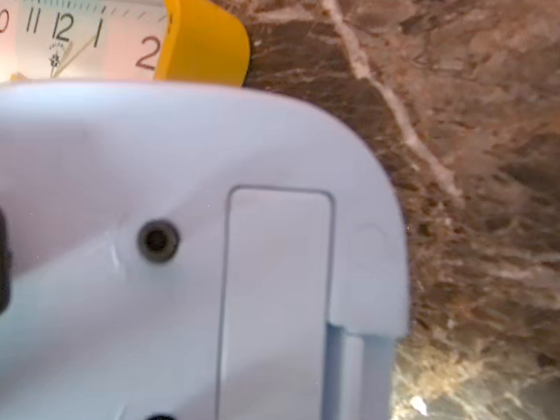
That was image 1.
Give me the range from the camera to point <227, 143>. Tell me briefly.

Point <227, 143> is at a depth of 2.8 inches.

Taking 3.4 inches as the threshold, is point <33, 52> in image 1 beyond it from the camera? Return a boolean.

true

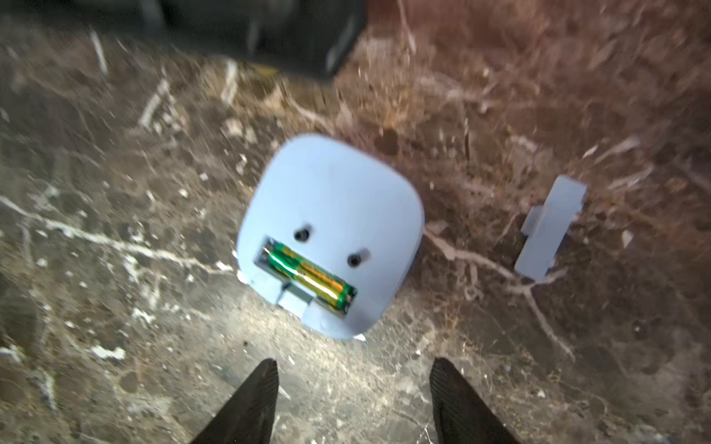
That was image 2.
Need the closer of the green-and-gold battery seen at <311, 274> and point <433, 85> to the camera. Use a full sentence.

Of the green-and-gold battery seen at <311, 274> and point <433, 85>, the camera is closer to the green-and-gold battery seen at <311, 274>.

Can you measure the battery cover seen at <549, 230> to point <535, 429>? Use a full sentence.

The straight-line distance between the battery cover seen at <549, 230> and point <535, 429> is 4.3 inches.

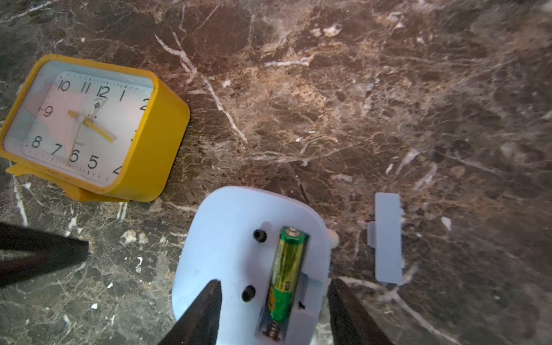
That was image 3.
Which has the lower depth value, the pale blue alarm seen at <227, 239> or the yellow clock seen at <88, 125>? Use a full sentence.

Checking the pale blue alarm seen at <227, 239> against the yellow clock seen at <88, 125>, the one with less depth is the pale blue alarm.

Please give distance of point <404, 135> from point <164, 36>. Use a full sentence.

Taking depth into account, point <404, 135> and point <164, 36> are 10.3 inches apart.

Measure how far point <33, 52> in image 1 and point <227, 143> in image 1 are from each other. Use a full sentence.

The direct distance between point <33, 52> in image 1 and point <227, 143> in image 1 works out to 6.1 inches.

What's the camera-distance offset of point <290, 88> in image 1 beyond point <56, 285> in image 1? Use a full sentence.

The distance from the camera to point <290, 88> in image 1 exceeds that to point <56, 285> in image 1 by 3.9 inches.

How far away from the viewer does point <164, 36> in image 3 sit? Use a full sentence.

Measured from the camera, point <164, 36> in image 3 is 8.5 inches away.

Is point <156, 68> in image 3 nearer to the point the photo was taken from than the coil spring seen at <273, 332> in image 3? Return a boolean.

false

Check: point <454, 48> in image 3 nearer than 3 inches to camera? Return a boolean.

false

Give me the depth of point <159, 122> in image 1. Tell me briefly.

The scene depth at point <159, 122> in image 1 is 2.7 inches.

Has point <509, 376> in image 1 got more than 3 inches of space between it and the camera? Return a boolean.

true

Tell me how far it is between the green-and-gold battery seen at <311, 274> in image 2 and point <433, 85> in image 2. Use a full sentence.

distance from the green-and-gold battery seen at <311, 274> in image 2 to point <433, 85> in image 2 is roughly 5.2 inches

